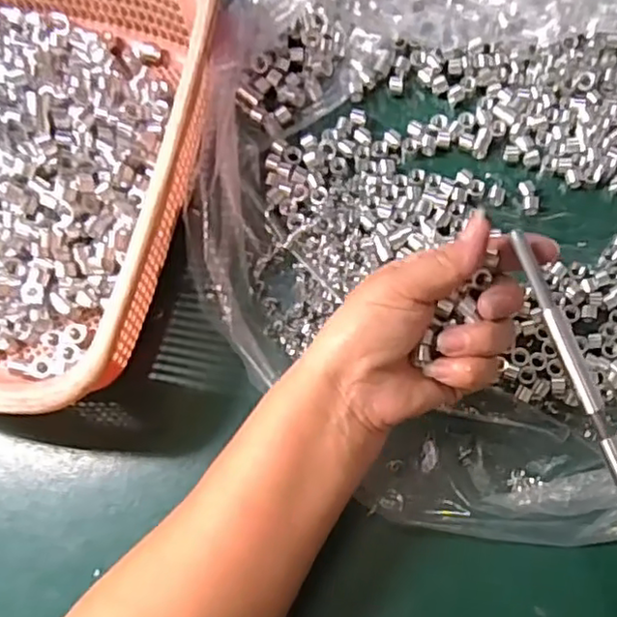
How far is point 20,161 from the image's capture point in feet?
1.421

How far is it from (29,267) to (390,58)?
26.9 centimetres

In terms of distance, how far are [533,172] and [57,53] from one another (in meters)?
0.321

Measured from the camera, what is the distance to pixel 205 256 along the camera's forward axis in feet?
1.412

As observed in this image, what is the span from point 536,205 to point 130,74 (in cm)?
28.0

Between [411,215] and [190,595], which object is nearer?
[190,595]

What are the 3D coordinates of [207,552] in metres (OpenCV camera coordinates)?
(-0.047, 0.121, 0.316)

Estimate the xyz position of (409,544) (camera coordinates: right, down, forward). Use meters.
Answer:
(0.062, 0.145, 0.370)

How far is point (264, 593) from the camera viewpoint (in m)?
0.321

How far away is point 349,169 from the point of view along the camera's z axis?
45.7 cm

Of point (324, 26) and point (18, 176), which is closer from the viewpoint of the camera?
point (18, 176)

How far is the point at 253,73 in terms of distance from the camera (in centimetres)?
48.3

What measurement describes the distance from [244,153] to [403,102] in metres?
0.118

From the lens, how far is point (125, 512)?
1.340 feet

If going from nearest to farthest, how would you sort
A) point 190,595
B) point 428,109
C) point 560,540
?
point 190,595 → point 560,540 → point 428,109

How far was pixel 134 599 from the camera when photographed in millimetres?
320

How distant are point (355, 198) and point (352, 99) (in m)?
0.074

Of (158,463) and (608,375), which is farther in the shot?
(158,463)

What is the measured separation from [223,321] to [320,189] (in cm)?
11.2

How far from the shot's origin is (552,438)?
36.6 cm

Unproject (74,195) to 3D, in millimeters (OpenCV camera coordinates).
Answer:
(-129, -61, 437)

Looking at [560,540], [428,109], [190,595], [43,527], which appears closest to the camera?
[190,595]

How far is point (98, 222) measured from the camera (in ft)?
1.445
